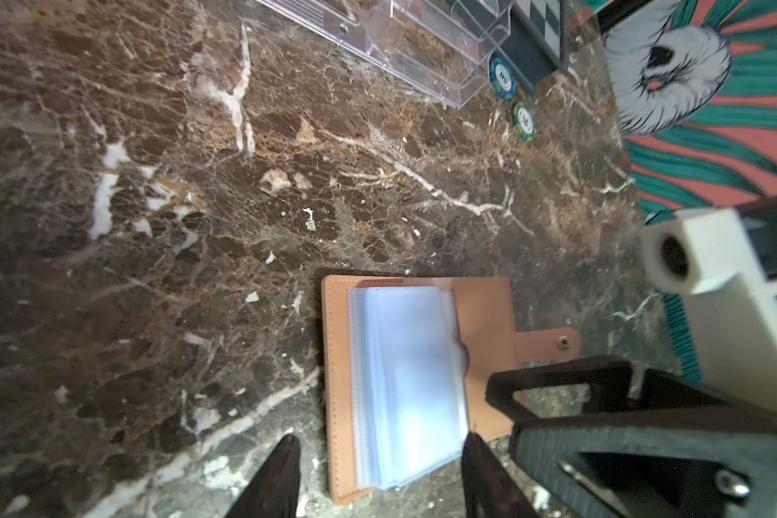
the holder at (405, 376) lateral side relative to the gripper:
right
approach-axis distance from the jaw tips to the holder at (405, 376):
0.079 m
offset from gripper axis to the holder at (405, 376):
right: 0.018 m, down: 0.050 m
